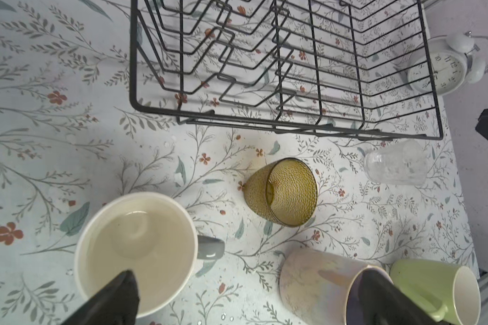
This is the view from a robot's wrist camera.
The axial distance from the jaws to the mug near (441, 285) is 17.1 cm.
With respect to the fingers, the mug near (441, 285) is located on the right.
